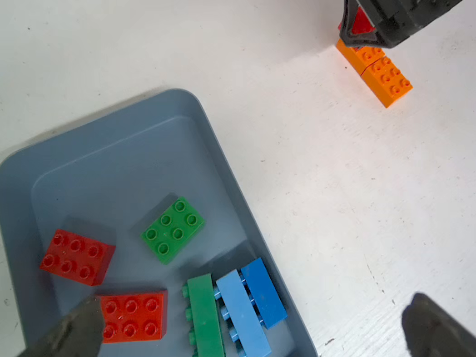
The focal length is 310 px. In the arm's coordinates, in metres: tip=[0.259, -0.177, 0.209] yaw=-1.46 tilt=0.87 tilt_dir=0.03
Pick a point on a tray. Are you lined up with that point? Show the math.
Tray: pixel (14, 171)
Spot straight below the gripper: (238, 287)
Offset right in the picture ≈ -0.199 m
Offset up in the picture ≈ 0.089 m
Picture right, in the arm's axes = (cos(yaw), sin(yaw)) = (cos(-1.46), sin(-1.46)) = (0.111, -0.994)
Picture up, in the arm's axes = (-sin(yaw), cos(yaw)) = (0.994, 0.111)
Move = offset right × picture right + offset up × picture up = -0.199 × (0.111, -0.994) + 0.089 × (0.994, 0.111) = (0.066, 0.208) m
Goal = tip + move = (0.259, -0.177) + (0.066, 0.208) = (0.325, 0.031) m
Length of the move = √(0.066² + 0.208²) = 0.218 m
Lined up (within 0.02 m)? 0.218 ≥ 0.02, so no
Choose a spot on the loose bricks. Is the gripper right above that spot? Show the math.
Loose bricks: pixel (172, 230)
Spot straight below the gripper: (238, 287)
Offset right in the picture ≈ -0.058 m
Offset up in the picture ≈ 0.042 m
Picture right, in the arm's axes = (cos(yaw), sin(yaw)) = (cos(-1.46), sin(-1.46)) = (0.111, -0.994)
Picture up, in the arm's axes = (-sin(yaw), cos(yaw)) = (0.994, 0.111)
Move = offset right × picture right + offset up × picture up = -0.058 × (0.111, -0.994) + 0.042 × (0.994, 0.111) = (0.035, 0.062) m
Goal = tip + move = (0.259, -0.177) + (0.035, 0.062) = (0.294, -0.115) m
Length of the move = √(0.035² + 0.062²) = 0.071 m
Lined up (within 0.02 m)? 0.071 ≥ 0.02, so no
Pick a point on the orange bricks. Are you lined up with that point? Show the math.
Orange bricks: pixel (378, 71)
Spot straight below the gripper: (238, 287)
Offset right in the picture ≈ 0.158 m
Offset up in the picture ≈ 0.211 m
Picture right, in the arm's axes = (cos(yaw), sin(yaw)) = (cos(-1.46), sin(-1.46)) = (0.111, -0.994)
Picture up, in the arm's axes = (-sin(yaw), cos(yaw)) = (0.994, 0.111)
Move = offset right × picture right + offset up × picture up = 0.158 × (0.111, -0.994) + 0.211 × (0.994, 0.111) = (0.227, -0.134) m
Goal = tip + move = (0.259, -0.177) + (0.227, -0.134) = (0.486, -0.311) m
Length of the move = √(0.227² + (-0.134)²) = 0.264 m
Lined up (within 0.02 m)? 0.264 ≥ 0.02, so no
